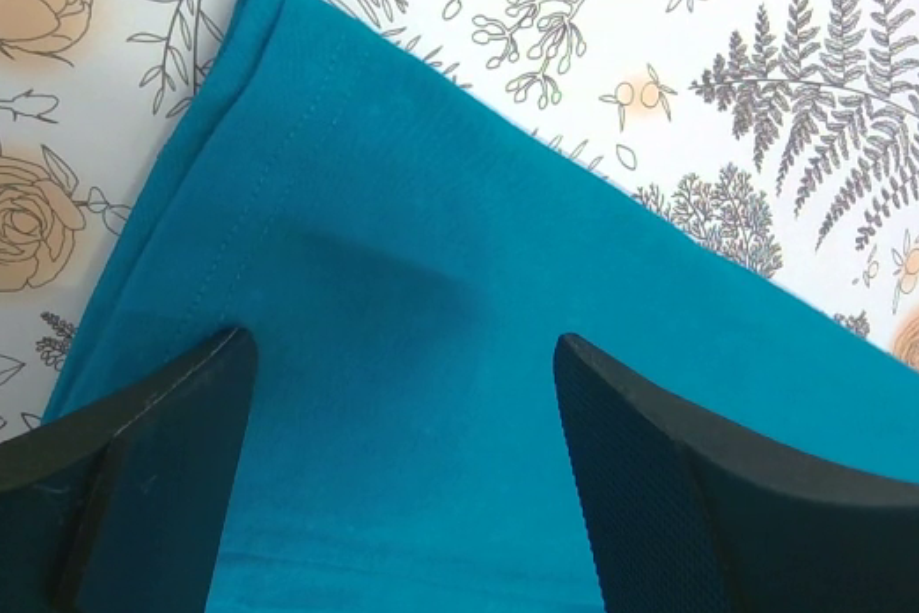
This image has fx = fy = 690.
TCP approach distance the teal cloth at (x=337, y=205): 24 millimetres
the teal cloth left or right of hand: left
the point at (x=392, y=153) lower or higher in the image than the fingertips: higher
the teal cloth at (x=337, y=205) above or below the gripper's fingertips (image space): above
